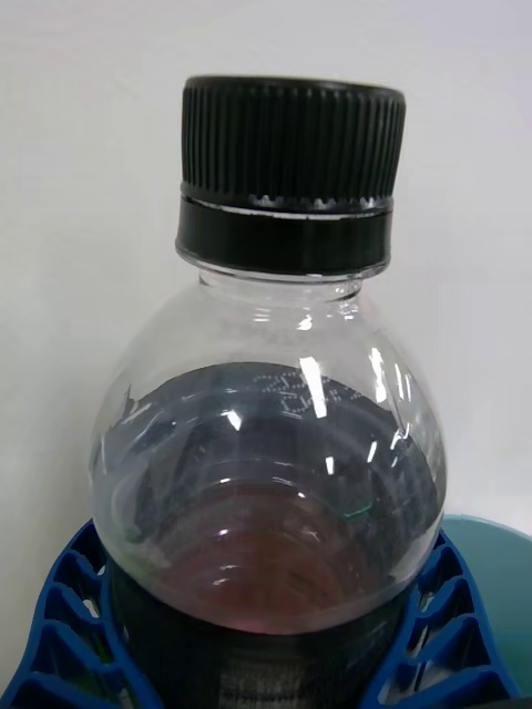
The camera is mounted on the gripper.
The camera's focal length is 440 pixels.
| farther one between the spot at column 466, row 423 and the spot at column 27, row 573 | the spot at column 466, row 423 |
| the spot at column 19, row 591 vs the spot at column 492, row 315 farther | the spot at column 492, row 315 |
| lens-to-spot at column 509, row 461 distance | 380 millimetres |
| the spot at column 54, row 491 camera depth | 179 millimetres |
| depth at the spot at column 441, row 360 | 293 millimetres |
